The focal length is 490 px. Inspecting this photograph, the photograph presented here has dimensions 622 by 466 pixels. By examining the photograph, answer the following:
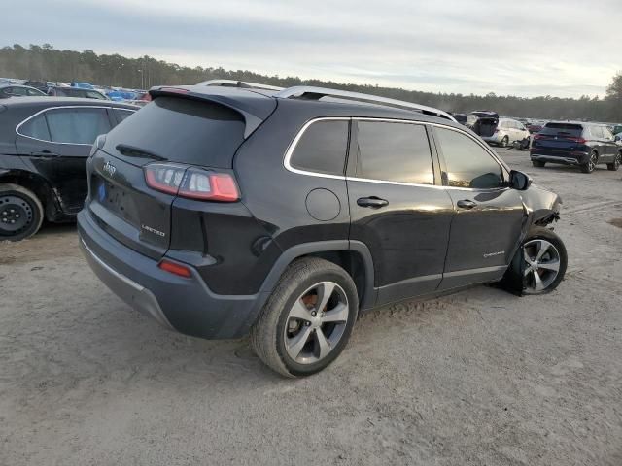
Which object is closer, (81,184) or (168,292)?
(168,292)

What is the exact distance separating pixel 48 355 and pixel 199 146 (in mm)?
1739

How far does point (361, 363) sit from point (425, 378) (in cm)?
44

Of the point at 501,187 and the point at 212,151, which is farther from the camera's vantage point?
the point at 501,187

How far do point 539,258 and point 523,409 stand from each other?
2.25 meters

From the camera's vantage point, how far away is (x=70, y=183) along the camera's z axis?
557 centimetres

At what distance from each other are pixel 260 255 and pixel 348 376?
1092 mm

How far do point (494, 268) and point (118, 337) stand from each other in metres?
3.14

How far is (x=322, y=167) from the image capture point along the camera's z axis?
9.80 ft

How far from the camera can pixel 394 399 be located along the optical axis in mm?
2986

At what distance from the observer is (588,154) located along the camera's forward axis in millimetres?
16750

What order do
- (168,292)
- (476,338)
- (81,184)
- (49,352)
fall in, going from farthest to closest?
(81,184)
(476,338)
(49,352)
(168,292)

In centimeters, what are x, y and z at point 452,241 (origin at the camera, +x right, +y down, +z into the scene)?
(110, 6, 381)

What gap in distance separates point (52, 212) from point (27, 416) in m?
3.51

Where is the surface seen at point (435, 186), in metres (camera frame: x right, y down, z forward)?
(0.93, -0.34, 3.62)

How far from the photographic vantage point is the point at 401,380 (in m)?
3.20

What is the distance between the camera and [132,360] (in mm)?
3203

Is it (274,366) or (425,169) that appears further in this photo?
(425,169)

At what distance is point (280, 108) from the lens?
2.91 meters

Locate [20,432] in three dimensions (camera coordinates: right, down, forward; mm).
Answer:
(-1471, 1013, 2479)

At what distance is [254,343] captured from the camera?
2.97 m

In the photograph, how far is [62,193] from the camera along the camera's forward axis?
5559 mm

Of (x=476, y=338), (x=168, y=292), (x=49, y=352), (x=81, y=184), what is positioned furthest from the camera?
(x=81, y=184)
